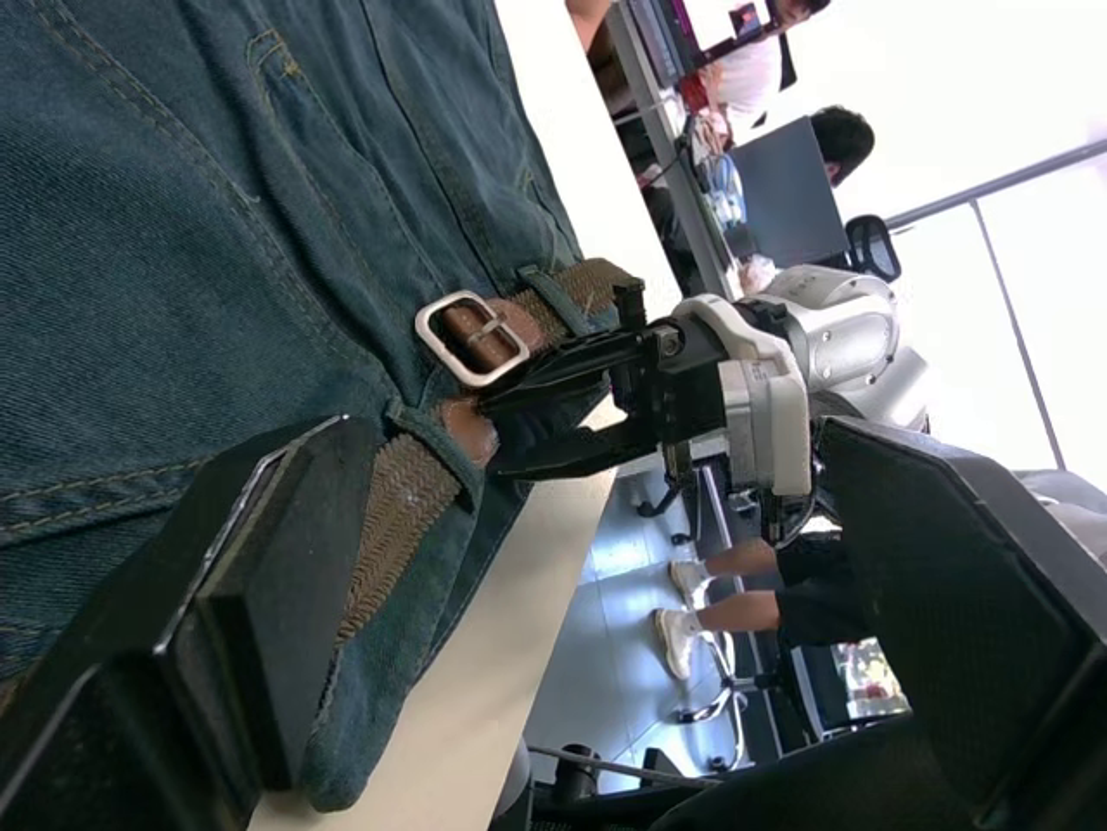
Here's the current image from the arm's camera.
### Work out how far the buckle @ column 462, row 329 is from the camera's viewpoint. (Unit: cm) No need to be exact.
27 cm.

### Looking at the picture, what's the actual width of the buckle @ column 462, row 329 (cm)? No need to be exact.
Around 4 cm across.

